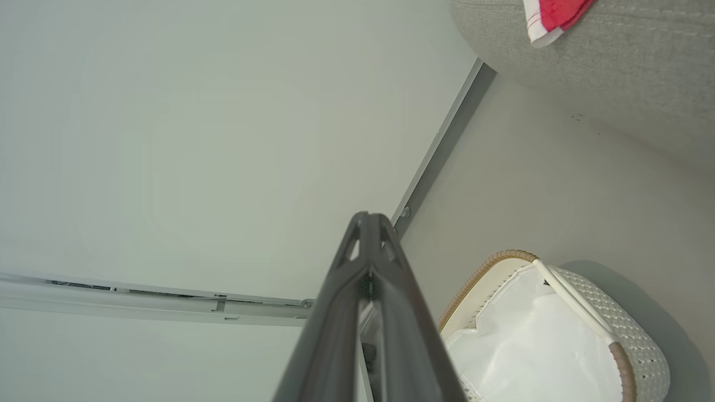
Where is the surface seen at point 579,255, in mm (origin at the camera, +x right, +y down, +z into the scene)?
(338, 83, 458)

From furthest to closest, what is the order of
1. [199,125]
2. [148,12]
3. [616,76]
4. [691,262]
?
1. [199,125]
2. [148,12]
3. [691,262]
4. [616,76]

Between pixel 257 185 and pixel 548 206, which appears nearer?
pixel 548 206

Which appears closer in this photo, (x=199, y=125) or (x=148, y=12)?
(x=148, y=12)

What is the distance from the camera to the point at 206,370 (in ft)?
2.293

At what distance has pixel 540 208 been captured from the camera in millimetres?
537

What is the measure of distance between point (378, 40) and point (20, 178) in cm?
80.8

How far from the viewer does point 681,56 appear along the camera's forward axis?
0.460 ft

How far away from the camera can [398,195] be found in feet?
2.731

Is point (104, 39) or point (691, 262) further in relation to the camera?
point (104, 39)

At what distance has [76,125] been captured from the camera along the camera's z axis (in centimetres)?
58.1

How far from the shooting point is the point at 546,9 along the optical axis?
199 millimetres

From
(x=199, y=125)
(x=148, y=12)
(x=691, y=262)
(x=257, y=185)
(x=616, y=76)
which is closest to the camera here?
(x=616, y=76)

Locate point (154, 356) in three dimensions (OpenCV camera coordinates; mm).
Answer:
(-455, 350, 678)

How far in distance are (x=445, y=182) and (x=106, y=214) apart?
833 millimetres

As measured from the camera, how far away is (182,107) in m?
0.609

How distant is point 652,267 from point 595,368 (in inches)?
5.77

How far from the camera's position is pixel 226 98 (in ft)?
2.019

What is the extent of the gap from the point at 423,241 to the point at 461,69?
17.39 inches

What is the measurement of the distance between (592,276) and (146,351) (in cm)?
88.2

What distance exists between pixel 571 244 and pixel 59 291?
1.103m

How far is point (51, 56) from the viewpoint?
508 mm

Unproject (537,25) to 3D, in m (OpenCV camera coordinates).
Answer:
(0.124, -0.122, 0.205)
